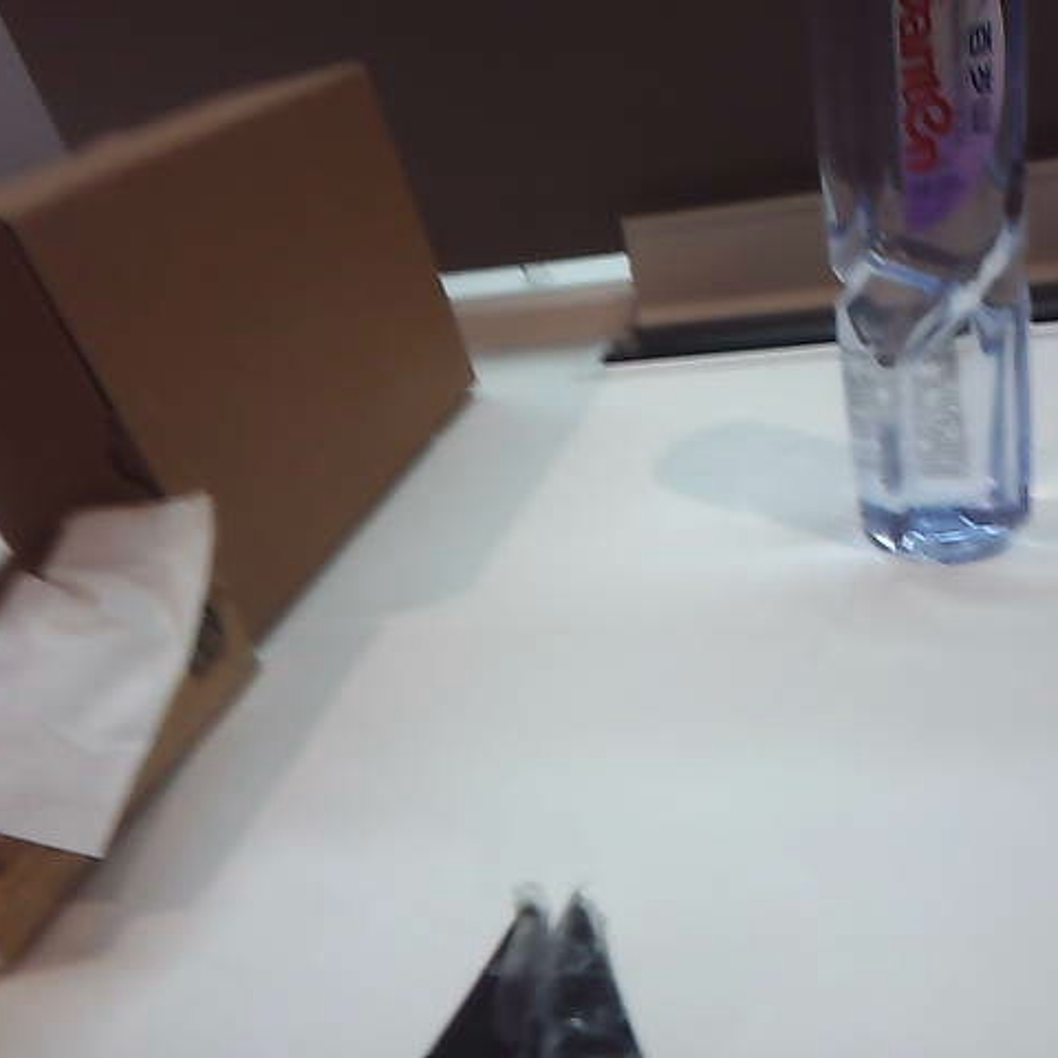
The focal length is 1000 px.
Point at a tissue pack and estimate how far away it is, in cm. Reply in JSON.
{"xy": [47, 664], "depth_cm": 30.4}
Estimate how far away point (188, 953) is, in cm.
28.0
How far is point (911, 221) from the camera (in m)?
0.298
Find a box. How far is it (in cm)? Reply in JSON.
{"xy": [203, 309], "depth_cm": 37.6}
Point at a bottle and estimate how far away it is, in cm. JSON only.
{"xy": [933, 331], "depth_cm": 31.9}
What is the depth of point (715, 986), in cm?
24.0
